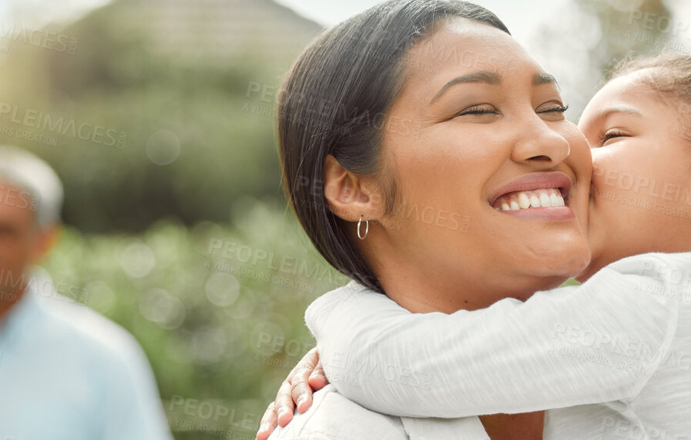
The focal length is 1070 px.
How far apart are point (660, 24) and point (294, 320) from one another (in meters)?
3.42

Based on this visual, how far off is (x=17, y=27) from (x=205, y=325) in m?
7.25

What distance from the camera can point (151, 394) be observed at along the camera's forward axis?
3719 millimetres

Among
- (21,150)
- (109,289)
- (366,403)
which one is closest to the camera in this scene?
(366,403)

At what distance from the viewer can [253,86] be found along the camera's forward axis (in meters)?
10.1

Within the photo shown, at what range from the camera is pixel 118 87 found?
1184 cm

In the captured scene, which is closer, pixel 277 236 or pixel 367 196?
pixel 367 196

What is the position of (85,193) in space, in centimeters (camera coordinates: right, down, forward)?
(-259, -27, 1057)

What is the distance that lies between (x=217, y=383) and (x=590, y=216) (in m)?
3.71

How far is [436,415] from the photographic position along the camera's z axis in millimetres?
1278

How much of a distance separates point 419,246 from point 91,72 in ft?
36.1

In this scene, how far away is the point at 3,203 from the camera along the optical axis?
3.75 meters

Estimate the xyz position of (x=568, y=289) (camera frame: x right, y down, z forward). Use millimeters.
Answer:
(287, 90, 1384)

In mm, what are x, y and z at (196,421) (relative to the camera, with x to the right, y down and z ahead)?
(-698, 946, 4938)

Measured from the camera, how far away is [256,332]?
204 inches

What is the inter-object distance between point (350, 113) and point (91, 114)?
1002cm

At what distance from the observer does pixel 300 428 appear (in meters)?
1.25

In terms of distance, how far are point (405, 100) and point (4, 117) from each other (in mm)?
10763

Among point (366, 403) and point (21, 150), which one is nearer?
point (366, 403)

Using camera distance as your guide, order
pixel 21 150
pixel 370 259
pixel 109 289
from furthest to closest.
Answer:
pixel 21 150, pixel 109 289, pixel 370 259

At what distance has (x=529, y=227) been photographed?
4.64ft

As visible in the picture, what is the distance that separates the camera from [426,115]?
1.43 meters
